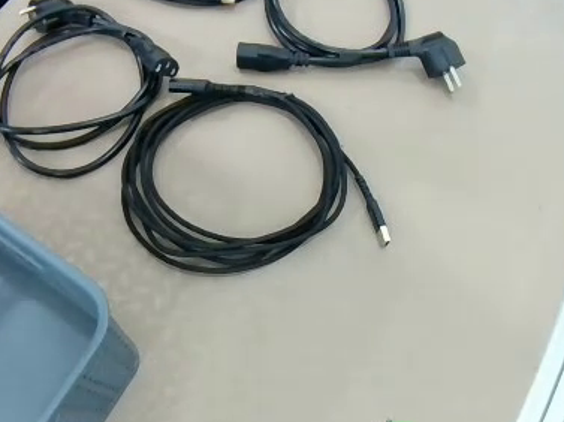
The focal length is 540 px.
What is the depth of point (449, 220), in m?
0.396
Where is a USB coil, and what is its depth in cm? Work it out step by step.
Position in the image: (235, 180)
Edges: (121, 192), (343, 151)
Size in the image = sqrt((343 - 121)^2 + (192 - 151)^2) = 226 px
True size: about 17.2 cm
Depth = focal length * true size / size in the image = 540 * 17.2 / 226 = 41.1 cm
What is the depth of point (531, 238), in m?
0.389
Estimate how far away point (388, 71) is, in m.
0.435
